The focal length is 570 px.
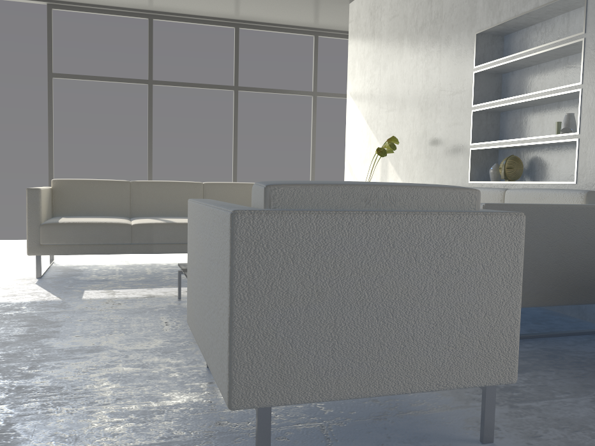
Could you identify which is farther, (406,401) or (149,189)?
(149,189)

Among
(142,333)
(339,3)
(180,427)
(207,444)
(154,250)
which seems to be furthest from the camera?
(339,3)

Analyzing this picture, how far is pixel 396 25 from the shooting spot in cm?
480

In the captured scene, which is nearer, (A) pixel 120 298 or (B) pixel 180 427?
(B) pixel 180 427

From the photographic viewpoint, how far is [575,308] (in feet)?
9.60

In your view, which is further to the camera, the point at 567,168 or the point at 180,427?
the point at 567,168

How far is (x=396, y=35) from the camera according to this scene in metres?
4.81

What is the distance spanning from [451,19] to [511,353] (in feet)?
10.4

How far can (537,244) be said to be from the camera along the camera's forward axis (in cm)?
240

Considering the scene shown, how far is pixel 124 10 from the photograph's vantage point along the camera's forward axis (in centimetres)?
606

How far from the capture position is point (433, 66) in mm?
4249

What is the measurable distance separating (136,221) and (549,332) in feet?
8.77

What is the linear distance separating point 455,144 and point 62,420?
319cm

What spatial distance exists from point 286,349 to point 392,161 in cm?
381

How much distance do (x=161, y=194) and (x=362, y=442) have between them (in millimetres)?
3348

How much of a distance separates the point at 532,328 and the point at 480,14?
6.96 ft

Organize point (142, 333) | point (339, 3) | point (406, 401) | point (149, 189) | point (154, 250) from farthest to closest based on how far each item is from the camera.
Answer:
point (339, 3), point (149, 189), point (154, 250), point (142, 333), point (406, 401)

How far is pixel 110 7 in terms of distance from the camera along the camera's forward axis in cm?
601

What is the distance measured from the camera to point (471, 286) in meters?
1.38

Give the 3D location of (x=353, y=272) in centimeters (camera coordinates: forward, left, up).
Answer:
(129, -13, -11)

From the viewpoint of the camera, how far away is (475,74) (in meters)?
3.76

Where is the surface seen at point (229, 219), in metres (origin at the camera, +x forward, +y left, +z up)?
(1.21, 0.15, 0.01)

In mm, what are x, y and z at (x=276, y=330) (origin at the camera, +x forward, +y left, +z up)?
(1241, 46, -236)
